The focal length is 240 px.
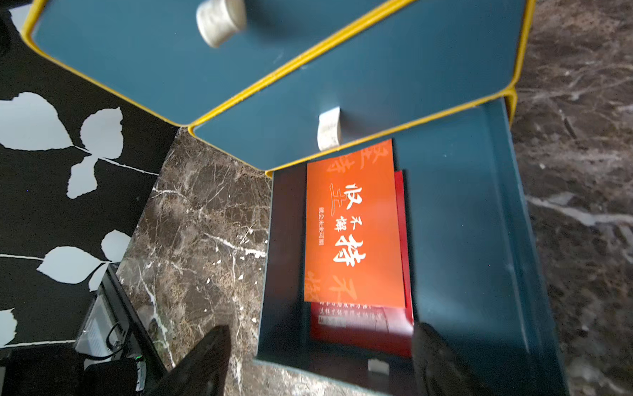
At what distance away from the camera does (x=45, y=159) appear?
17.57 inches

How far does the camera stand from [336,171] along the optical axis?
261mm

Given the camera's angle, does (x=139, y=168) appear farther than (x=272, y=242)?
Yes

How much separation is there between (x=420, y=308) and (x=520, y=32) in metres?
0.172

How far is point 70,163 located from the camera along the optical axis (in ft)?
1.551

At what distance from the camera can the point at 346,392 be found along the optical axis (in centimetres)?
20.3

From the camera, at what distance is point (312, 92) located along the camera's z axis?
5.19 inches

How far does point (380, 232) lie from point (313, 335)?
113mm

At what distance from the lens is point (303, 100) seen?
137 millimetres

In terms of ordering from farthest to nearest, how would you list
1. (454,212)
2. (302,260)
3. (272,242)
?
(302,260) → (272,242) → (454,212)

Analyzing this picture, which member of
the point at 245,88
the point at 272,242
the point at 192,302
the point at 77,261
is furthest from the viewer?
the point at 77,261

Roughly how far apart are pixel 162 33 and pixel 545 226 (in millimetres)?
245

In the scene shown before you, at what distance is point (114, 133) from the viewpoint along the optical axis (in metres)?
0.512

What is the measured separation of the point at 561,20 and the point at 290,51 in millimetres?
236

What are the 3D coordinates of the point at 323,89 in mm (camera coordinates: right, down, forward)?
(4, -55, 130)

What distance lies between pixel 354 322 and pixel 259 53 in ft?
0.676

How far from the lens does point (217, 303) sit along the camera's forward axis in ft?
1.043

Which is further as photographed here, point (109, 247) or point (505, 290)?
point (109, 247)

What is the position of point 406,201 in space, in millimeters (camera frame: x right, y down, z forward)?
(82, 3, 217)

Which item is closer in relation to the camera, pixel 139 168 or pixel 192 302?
pixel 192 302

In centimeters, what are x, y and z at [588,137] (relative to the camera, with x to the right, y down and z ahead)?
(18.7, -3.9, 16.4)

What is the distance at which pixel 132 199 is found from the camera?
0.561 m

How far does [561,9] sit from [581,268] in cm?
19.3
